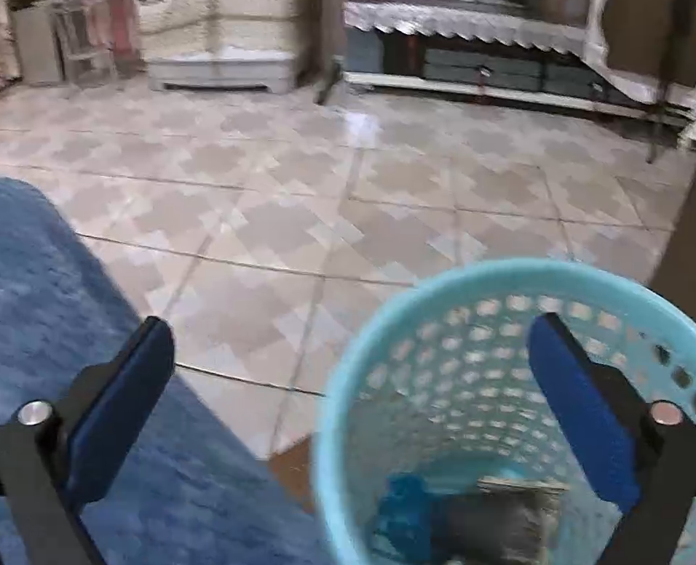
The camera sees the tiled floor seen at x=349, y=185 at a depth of 126 centimeters.
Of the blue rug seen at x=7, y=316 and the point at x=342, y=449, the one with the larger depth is the blue rug seen at x=7, y=316.
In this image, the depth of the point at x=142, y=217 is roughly 112 centimeters.
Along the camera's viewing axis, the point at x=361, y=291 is 96 centimeters out.
